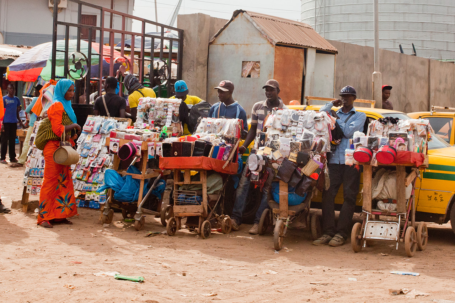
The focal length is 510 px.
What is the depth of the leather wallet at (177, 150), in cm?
668.0
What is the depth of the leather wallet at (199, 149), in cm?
665.6
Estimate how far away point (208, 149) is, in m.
6.715
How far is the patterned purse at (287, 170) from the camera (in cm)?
623.8
